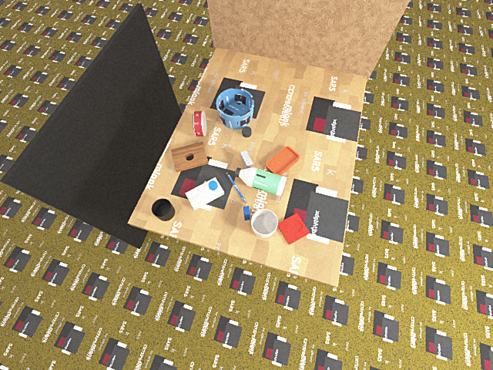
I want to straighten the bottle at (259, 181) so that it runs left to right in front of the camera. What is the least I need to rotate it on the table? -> 20°
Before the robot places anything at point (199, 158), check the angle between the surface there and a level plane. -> 1°
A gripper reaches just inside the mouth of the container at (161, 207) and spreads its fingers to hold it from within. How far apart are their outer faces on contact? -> 0.05 m
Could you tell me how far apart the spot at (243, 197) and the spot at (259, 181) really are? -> 0.08 m
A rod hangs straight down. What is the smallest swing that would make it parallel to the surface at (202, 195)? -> 89°
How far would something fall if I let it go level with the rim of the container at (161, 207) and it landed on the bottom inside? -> 0.04 m
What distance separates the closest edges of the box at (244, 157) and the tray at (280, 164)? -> 0.04 m
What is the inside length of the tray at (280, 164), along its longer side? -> 0.10 m
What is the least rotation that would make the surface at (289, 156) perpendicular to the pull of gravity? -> 1°
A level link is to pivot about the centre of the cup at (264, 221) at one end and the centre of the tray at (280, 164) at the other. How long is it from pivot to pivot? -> 0.23 m
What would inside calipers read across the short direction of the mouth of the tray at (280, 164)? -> 0.05 m
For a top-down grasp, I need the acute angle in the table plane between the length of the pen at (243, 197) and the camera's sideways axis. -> 59°
